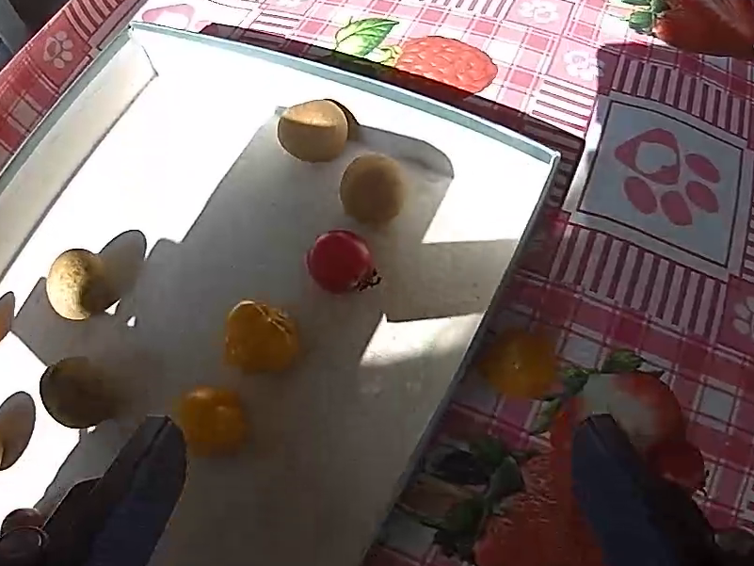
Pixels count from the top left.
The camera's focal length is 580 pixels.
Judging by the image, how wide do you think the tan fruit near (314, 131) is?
28 millimeters

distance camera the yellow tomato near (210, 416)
170 millimeters

